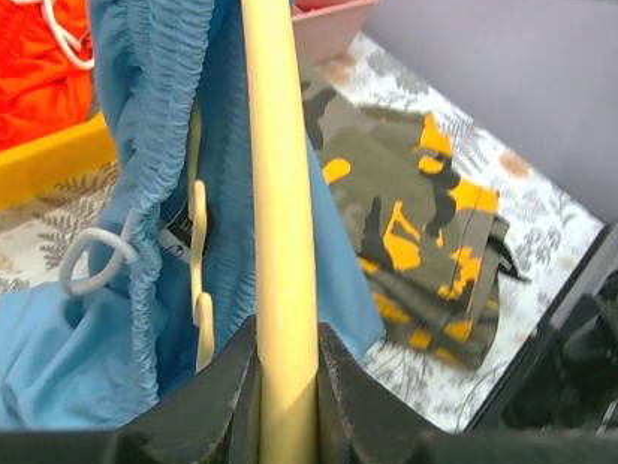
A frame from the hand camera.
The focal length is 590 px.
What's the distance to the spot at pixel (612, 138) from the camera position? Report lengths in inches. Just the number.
27.3

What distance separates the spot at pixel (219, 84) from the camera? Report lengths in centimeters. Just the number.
19.0

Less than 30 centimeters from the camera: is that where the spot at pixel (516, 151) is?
no

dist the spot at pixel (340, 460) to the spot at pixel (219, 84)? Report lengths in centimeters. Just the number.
15.0

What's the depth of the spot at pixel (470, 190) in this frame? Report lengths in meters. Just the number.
0.588

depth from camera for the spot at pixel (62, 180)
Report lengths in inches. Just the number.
18.3

